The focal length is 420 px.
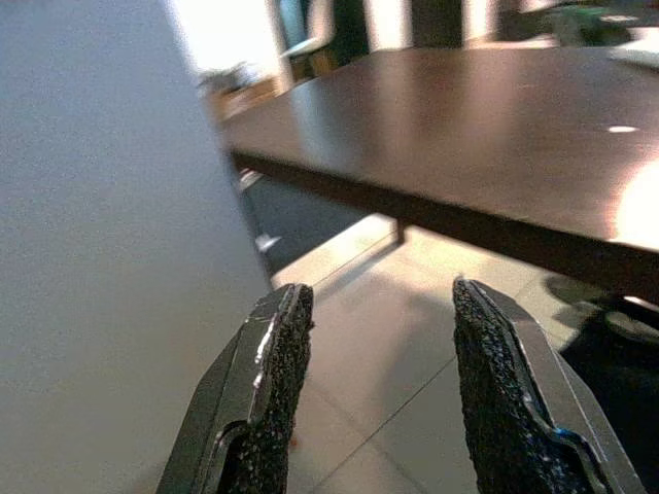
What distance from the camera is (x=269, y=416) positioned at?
0.07 m

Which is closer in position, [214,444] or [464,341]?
[214,444]

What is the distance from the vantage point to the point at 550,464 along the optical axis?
63 mm

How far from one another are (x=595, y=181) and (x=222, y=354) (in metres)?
0.43

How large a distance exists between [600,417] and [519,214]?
13.93 inches

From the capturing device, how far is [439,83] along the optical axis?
0.82m

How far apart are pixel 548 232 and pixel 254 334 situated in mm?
353

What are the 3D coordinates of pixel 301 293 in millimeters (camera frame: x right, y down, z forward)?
(-8, 12, 105)

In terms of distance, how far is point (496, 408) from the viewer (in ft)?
0.25

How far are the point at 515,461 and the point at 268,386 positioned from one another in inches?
1.72

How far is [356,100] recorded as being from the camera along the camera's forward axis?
82.4 cm

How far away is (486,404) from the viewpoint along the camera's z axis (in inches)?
3.13

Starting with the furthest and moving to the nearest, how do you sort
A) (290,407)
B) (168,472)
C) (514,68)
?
(514,68), (290,407), (168,472)

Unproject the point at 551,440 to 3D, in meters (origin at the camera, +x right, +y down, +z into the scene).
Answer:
(0.034, 0.030, 0.064)

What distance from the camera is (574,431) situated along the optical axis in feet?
0.21

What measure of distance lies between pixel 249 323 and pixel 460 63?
928mm

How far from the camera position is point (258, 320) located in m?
0.09

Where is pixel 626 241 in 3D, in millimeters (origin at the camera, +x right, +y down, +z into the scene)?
(230, -4, 325)

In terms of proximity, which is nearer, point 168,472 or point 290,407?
point 168,472

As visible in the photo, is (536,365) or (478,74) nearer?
(536,365)

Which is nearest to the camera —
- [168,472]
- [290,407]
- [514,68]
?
[168,472]

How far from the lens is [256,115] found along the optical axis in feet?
2.85
